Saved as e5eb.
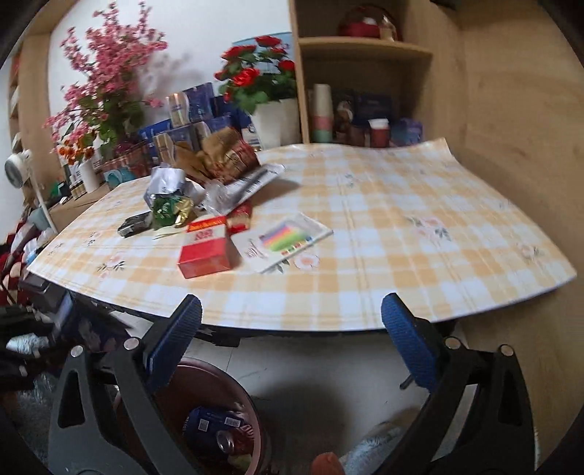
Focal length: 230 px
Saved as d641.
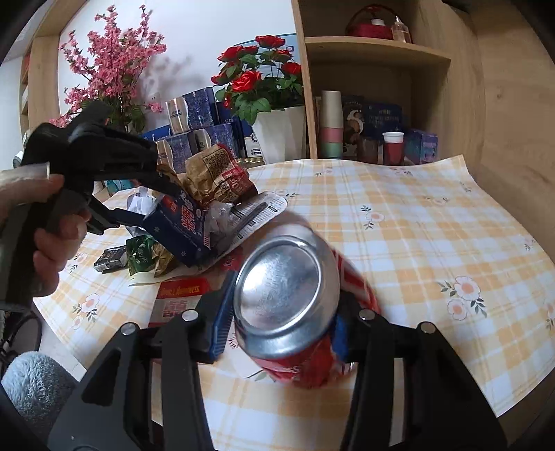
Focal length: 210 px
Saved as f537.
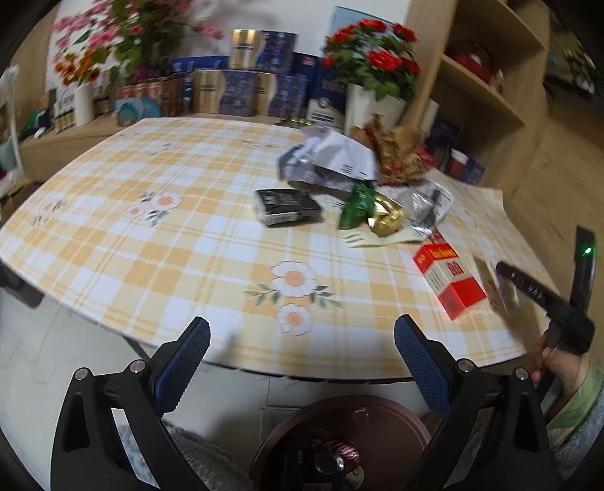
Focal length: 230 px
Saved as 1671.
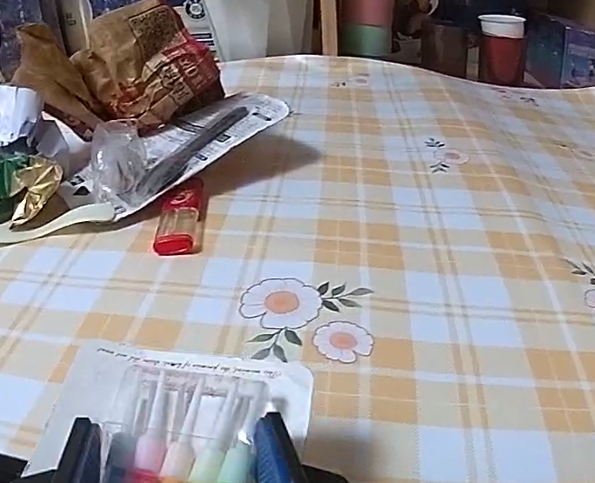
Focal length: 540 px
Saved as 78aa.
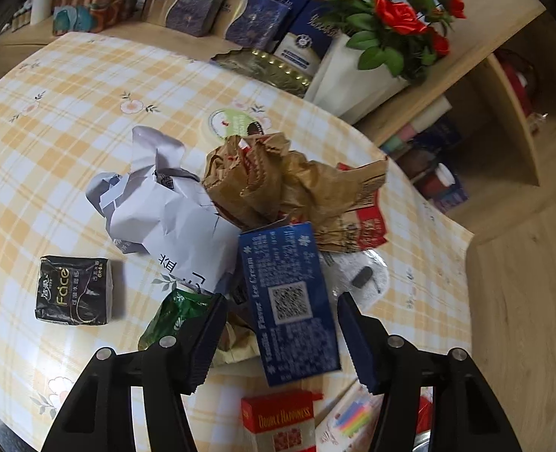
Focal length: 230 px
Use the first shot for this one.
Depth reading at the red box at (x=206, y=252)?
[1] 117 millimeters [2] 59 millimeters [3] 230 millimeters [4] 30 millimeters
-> [3] 230 millimeters
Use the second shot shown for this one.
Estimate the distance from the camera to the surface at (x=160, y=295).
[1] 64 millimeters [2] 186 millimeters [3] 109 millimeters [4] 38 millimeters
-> [2] 186 millimeters
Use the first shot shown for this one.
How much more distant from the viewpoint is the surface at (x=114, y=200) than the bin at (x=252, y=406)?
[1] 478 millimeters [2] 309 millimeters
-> [2] 309 millimeters
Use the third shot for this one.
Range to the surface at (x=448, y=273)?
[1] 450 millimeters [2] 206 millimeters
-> [2] 206 millimeters
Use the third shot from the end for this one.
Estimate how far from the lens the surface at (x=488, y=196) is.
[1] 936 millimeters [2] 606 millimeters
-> [2] 606 millimeters
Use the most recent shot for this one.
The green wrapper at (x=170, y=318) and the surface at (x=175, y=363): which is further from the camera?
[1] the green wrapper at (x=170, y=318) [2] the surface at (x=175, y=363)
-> [1] the green wrapper at (x=170, y=318)
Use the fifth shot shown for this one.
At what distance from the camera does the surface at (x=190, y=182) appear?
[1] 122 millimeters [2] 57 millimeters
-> [1] 122 millimeters
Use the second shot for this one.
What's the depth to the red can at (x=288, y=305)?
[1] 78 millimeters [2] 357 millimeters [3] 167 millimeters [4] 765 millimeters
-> [1] 78 millimeters
